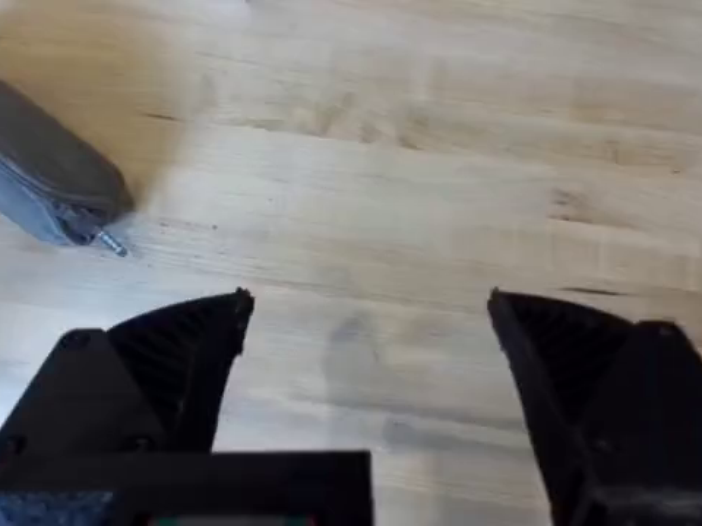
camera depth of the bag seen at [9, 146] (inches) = 15.5
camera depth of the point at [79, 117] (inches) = 19.1
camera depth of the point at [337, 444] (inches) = 17.1
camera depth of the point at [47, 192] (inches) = 15.7
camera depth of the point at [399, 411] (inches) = 17.2
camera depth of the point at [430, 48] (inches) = 18.9
